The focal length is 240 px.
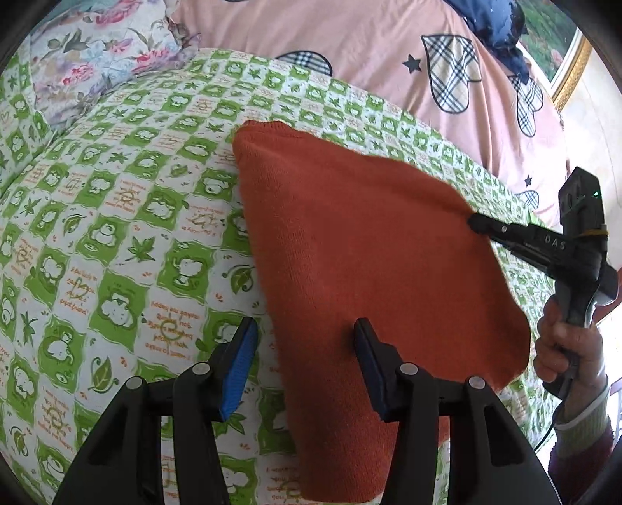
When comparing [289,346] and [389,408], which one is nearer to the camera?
[389,408]

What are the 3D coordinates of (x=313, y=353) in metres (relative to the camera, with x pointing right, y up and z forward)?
(0.004, -0.046, 0.112)

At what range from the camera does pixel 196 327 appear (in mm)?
140

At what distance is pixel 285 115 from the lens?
0.307 metres

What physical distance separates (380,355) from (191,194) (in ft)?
0.644

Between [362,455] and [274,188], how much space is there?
0.578 feet

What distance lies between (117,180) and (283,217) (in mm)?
172

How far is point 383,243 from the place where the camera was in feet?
0.577

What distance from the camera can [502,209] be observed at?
47.1cm

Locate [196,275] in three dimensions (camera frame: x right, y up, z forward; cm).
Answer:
(-7.9, -1.1, 15.9)

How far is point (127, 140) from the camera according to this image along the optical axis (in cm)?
19.5

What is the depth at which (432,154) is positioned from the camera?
17.18 inches

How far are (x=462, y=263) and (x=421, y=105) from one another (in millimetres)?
424

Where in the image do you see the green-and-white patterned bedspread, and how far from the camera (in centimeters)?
(116, 217), 15.1 centimeters

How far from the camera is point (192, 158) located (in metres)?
0.216

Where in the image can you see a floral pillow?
[101,51]

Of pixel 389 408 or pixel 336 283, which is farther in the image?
pixel 336 283

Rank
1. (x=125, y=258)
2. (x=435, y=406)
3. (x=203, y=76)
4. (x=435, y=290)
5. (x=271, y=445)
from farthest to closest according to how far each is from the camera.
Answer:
(x=203, y=76) > (x=435, y=290) > (x=125, y=258) > (x=271, y=445) > (x=435, y=406)

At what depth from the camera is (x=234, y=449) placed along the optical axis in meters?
0.105

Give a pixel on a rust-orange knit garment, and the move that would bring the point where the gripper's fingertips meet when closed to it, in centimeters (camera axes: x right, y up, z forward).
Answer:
(361,248), offset (3.9, 4.3, 3.6)
